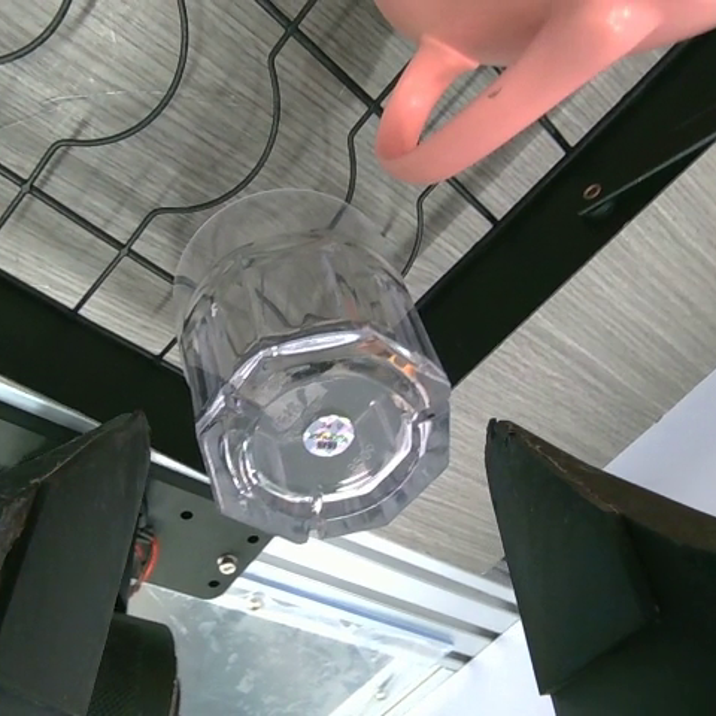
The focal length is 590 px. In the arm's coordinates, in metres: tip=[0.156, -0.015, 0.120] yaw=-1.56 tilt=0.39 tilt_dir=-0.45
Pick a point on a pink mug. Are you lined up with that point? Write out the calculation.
Pink mug: at (554, 45)
Going straight down, the gripper lands at: (315, 428)
Offset right in the picture ≈ 0.043 m
Offset up in the picture ≈ 0.088 m
Picture right, in the arm's axes = (cos(yaw), sin(yaw)) = (cos(-1.56), sin(-1.56)) = (0.011, -1.000)
Picture up, in the arm's axes = (-sin(yaw), cos(yaw)) = (1.000, 0.011)
Move = offset right × picture right + offset up × picture up = 0.043 × (0.011, -1.000) + 0.088 × (1.000, 0.011) = (0.088, -0.042) m
New position = tip + move = (0.156, -0.015) + (0.088, -0.042) = (0.244, -0.057) m
Length of the move = √(0.088² + (-0.042)²) = 0.098 m
Lined up (within 0.02 m)? 0.098 ≥ 0.02, so no
